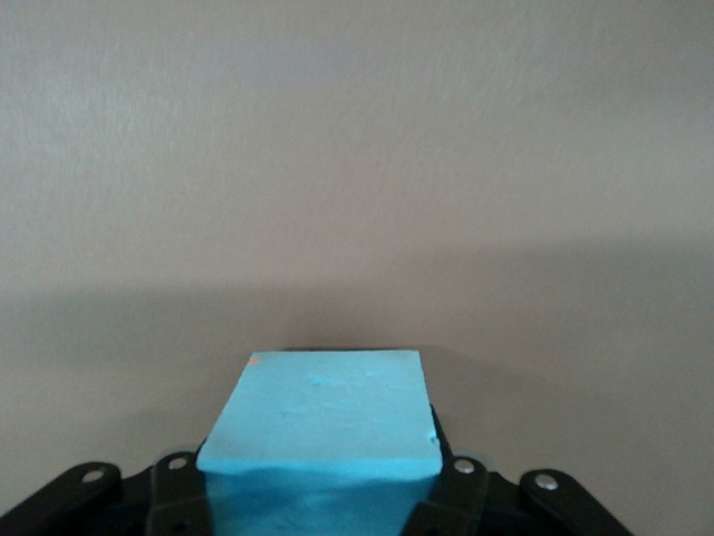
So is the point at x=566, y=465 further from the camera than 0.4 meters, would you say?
No
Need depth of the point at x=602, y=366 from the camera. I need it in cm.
16.9 centimeters
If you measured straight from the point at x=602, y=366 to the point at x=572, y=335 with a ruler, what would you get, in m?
0.018 meters
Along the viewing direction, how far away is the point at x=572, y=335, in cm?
16.6 centimeters
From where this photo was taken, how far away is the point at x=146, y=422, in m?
0.177 meters
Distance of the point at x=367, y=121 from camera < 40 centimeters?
Yes
